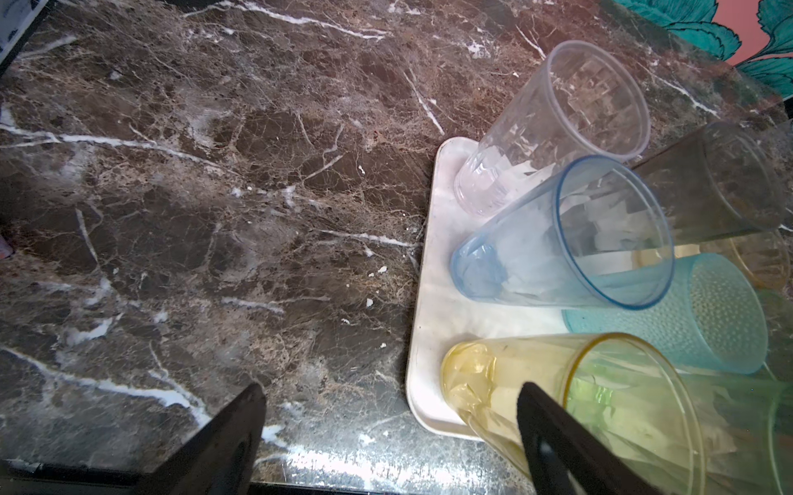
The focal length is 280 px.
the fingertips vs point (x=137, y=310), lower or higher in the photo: Lower
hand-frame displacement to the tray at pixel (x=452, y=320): Right: 63 mm / down: 94 mm / forward: 140 mm
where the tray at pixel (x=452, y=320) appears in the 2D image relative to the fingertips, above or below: Above
